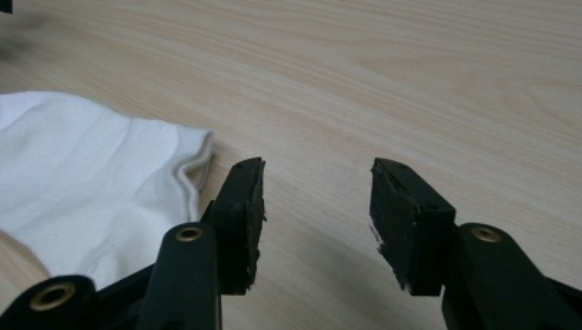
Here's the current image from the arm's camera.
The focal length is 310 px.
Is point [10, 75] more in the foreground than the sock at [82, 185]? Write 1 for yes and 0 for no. 0
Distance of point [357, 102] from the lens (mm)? 172
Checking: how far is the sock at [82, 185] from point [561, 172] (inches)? 9.1
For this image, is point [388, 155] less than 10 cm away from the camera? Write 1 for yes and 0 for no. 0
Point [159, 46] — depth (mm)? 229
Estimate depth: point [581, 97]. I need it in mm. 154
